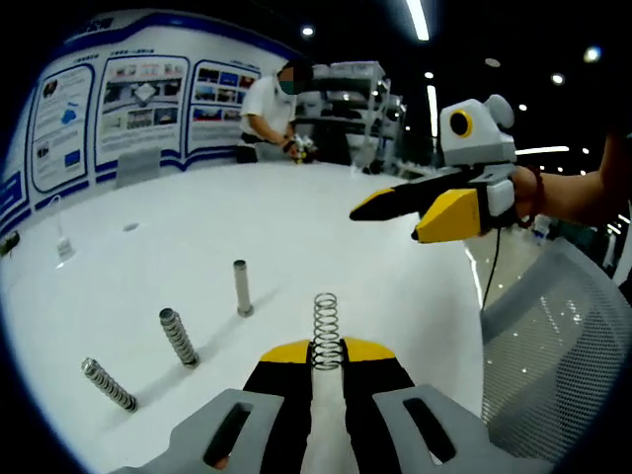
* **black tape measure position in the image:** not in this picture
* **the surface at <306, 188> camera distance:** 720mm
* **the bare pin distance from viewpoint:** 175mm
